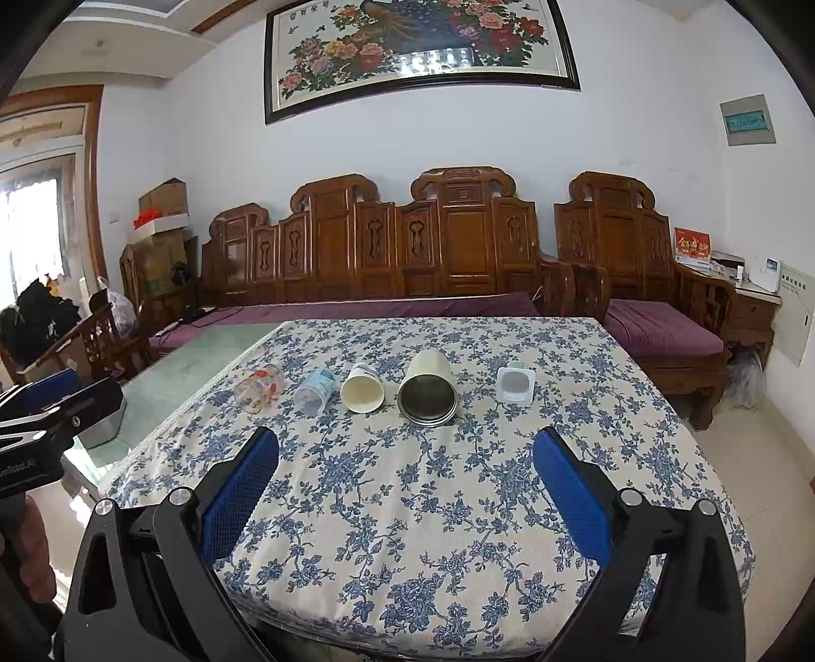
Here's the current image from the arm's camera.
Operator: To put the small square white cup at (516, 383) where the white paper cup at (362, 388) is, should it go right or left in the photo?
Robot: Left
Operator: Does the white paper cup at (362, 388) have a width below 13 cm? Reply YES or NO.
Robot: YES
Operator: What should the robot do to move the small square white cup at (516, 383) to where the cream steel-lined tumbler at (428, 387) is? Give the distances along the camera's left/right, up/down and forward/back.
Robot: 14.8 cm left, 0.2 cm down, 0.8 cm back
